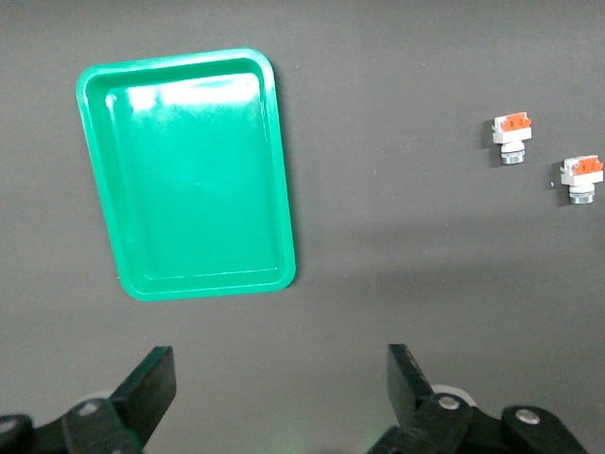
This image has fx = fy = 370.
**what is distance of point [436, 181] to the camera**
roughly 520 mm

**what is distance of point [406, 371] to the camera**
roughly 125 mm

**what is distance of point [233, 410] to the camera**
roughly 630 mm

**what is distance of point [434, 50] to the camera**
roughly 479 mm

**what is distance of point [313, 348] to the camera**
roughly 593 mm

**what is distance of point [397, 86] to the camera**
roughly 491 mm

